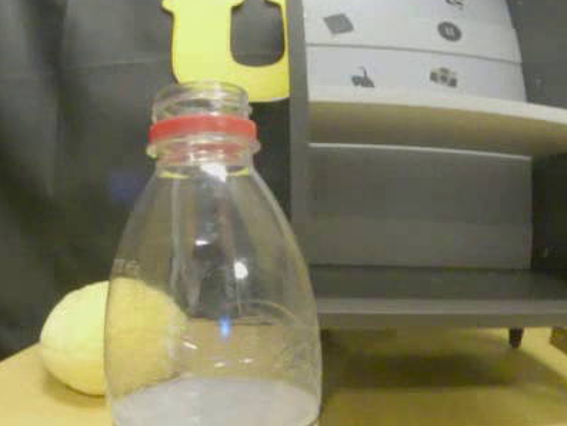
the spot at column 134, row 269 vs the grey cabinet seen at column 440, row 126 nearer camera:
The spot at column 134, row 269
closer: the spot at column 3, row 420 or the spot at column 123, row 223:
The spot at column 3, row 420
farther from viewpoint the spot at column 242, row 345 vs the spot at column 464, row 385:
The spot at column 464, row 385
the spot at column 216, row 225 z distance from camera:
111 mm
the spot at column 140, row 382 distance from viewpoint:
98 mm
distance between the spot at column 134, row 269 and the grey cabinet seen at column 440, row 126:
439 mm
